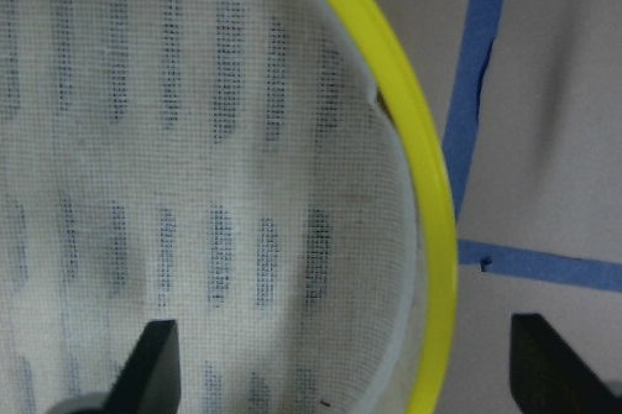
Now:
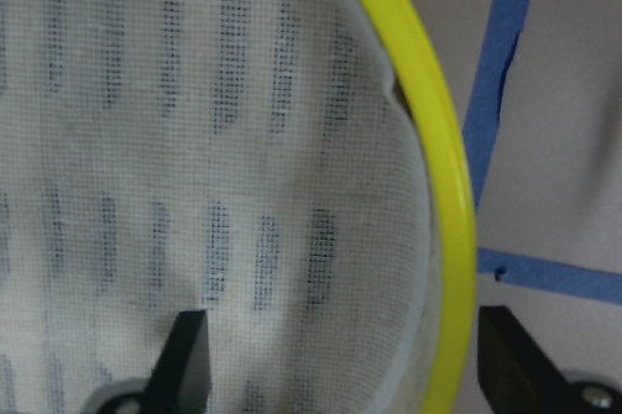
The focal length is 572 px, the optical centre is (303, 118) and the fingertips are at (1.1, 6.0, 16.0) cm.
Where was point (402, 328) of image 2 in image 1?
[395, 317]
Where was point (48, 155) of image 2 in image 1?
[61, 168]
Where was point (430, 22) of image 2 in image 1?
[411, 33]
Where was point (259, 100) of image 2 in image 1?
[254, 111]
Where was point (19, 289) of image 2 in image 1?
[36, 294]
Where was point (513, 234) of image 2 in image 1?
[497, 226]
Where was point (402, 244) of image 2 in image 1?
[392, 239]
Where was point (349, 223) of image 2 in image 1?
[342, 221]
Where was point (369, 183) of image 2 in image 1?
[359, 184]
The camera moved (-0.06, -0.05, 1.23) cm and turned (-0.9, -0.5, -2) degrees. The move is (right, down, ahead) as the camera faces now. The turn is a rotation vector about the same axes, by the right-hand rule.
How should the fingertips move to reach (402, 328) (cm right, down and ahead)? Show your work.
Same point in image 1: (395, 317)
Lens distortion: small
With the camera's turn undone = (395, 317) rotated by (0.9, 0.5, 2) degrees = (393, 310)
Disparity in y = 310 − 328 = -18 px
Pixels from centre = 310 − 118 = 192 px
Depth = (focal length × move down − pixels from centre × move ahead) ÷ disparity = (572 × (-0.05) − 192 × 1.23) ÷ (-18) = (-28.6 − 236.16) ÷ (-18) = -264.76 ÷ (-18) = 14.7 cm
Right of the camera = (x − centre x) × depth ÷ focal length = (402 − 303) × 14.7 ÷ 572 = 2.5 cm
Down from the camera = (y − centre y) × depth ÷ focal length = (328 − 118) × 14.7 ÷ 572 = 5.4 cm
Offset = (right, down, depth) − fingertips = (2.5, 5.4, 14.7) − (1.1, 6.0, 16.0) = (1.4, -0.6, -1.3) cm
Would the fingertips close on that exact spot? yes
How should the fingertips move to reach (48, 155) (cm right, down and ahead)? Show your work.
Same point in image 1: (61, 168)
Lens distortion: small
With the camera's turn undone = (61, 168) rotated by (0.9, 0.5, 2) degrees = (66, 150)
Disparity in x = 66 − 48 = 18 px
Pixels from centre = 66 − 303 = -237 px
Depth = (focal length × move right − pixels from centre × move ahead) ÷ disparity = (572 × (-0.06) − (-237) × 1.23) ÷ 18 = (-34.32 − (-291.51)) ÷ 18 = 257.19 ÷ 18 = 14.3 cm
Right of the camera = (x − centre x) × depth ÷ focal length = (48 − 303) × 14.3 ÷ 572 = -6.4 cm
Down from the camera = (y − centre y) × depth ÷ focal length = (155 − 118) × 14.3 ÷ 572 = 0.9 cm
Offset = (right, down, depth) − fingertips = (-6.4, 0.9, 14.3) − (1.1, 6.0, 16.0) = (-7.5, -5.1, -1.7) cm
Would the fingertips close on that exact spot? no
